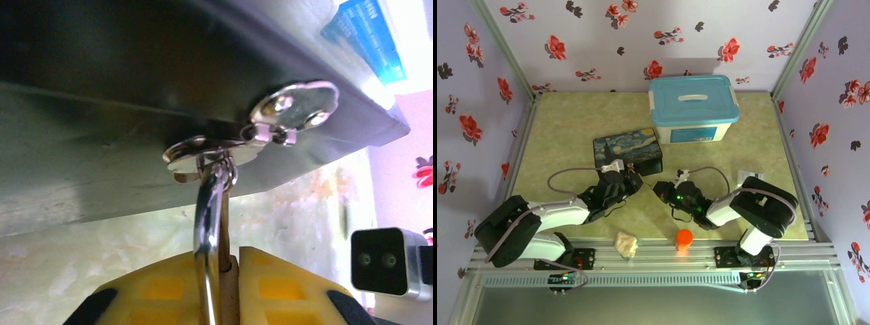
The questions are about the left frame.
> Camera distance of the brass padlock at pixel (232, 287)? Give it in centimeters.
6.9 cm
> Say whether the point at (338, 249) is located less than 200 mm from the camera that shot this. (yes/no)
No
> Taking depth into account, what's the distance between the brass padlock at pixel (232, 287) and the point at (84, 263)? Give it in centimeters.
9.3 cm
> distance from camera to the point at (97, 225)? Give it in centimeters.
13.7 cm
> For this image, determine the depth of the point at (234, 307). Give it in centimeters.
6.5 cm
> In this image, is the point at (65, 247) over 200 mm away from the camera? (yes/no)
No
